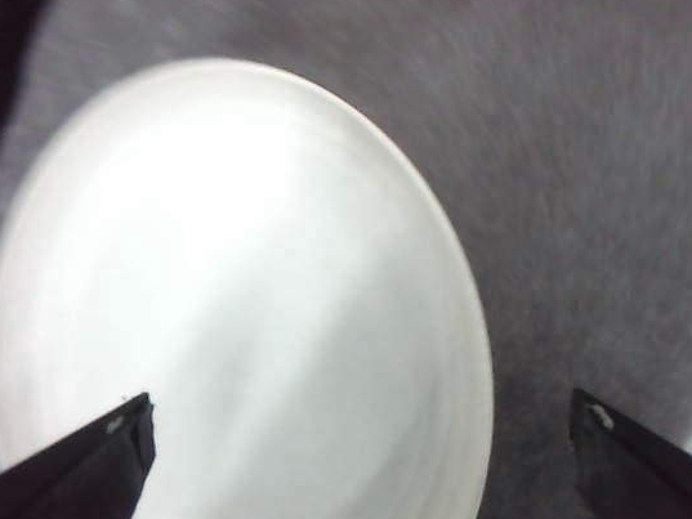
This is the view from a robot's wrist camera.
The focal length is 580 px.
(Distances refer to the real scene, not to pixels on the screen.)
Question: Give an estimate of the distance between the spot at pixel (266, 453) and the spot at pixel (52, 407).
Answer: 0.102 metres

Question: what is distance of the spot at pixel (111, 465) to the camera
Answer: 0.101 metres

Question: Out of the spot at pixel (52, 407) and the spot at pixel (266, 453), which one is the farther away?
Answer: The spot at pixel (52, 407)

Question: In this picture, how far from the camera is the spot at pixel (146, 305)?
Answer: 0.231 metres

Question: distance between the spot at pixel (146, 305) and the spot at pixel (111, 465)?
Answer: 0.136 metres

